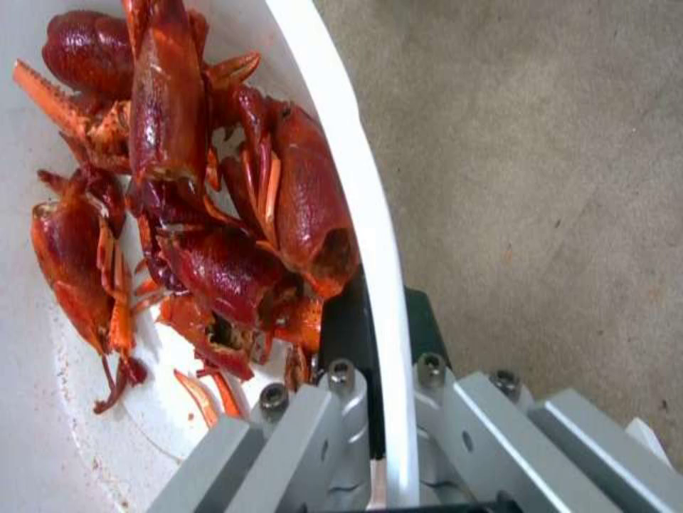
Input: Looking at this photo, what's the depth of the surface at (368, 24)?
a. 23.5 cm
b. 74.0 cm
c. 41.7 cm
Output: b
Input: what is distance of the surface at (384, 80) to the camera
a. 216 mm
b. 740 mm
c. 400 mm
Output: b
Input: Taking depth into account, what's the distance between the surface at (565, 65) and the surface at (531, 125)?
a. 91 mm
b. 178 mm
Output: a
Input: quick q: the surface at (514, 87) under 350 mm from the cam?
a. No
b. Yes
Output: a
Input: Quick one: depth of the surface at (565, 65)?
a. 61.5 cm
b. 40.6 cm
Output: a
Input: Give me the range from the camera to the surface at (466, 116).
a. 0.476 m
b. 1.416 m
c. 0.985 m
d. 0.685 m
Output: d
